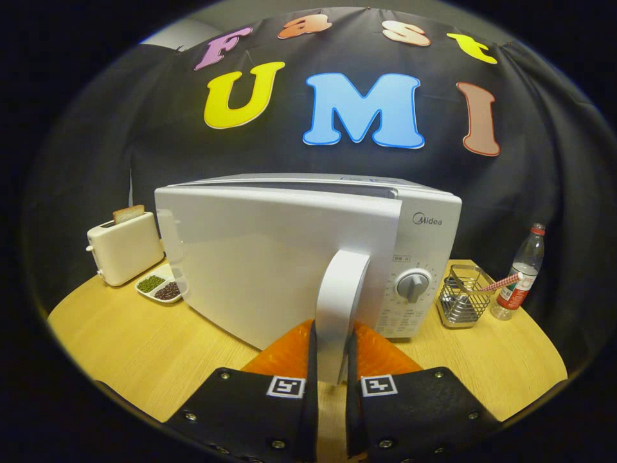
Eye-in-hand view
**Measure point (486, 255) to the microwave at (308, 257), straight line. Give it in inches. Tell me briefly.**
A string stretched from point (486, 255) to the microwave at (308, 257) would measure 25.6 inches.

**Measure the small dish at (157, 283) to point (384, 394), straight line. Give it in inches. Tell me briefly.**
A string stretched from the small dish at (157, 283) to point (384, 394) would measure 20.9 inches.

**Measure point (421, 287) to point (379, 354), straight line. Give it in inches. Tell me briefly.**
A string stretched from point (421, 287) to point (379, 354) would measure 5.4 inches.

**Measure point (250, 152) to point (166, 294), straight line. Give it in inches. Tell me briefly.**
A string stretched from point (250, 152) to point (166, 294) would measure 20.1 inches.

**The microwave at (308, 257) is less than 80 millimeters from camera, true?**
No

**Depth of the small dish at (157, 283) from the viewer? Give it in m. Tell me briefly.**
The small dish at (157, 283) has a depth from the camera of 0.398 meters.

